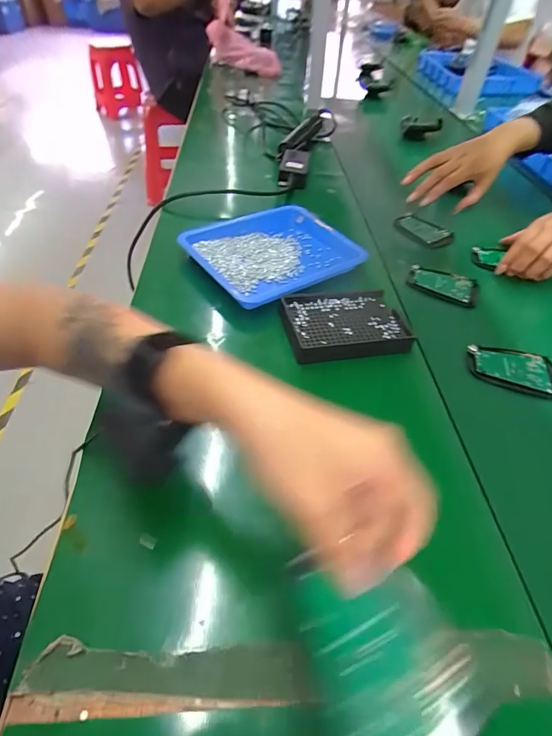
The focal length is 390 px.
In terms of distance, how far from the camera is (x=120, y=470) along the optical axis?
0.366 m

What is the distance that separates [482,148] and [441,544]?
61.9 centimetres

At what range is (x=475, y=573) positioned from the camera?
1.910 feet

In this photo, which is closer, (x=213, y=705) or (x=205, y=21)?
(x=213, y=705)

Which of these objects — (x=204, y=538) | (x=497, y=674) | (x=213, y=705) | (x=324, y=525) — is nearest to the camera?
(x=324, y=525)

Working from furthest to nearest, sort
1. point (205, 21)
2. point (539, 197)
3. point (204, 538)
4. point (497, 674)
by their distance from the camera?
point (205, 21), point (539, 197), point (204, 538), point (497, 674)

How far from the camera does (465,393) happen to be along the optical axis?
0.556 m

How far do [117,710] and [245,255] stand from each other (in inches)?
18.92

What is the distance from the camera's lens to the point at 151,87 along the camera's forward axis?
5.799ft

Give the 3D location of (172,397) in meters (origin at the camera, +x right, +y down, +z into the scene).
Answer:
(-0.061, 0.017, 0.229)

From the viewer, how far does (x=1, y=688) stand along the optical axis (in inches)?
12.66

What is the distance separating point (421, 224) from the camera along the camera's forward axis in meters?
0.679

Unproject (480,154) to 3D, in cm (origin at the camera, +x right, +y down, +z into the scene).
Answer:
(32.3, -33.9, 61.9)

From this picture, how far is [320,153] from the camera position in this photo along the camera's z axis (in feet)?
2.872

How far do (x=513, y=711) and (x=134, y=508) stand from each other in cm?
35.9

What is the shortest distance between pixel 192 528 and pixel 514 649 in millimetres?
267

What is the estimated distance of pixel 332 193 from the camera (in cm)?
73.5

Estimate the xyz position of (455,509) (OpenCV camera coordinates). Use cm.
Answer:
(26.5, 20.9, 59.0)

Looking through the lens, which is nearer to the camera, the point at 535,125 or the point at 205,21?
the point at 535,125

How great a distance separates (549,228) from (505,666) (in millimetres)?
529

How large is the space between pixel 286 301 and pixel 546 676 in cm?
37.7

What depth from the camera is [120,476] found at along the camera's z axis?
36.7cm
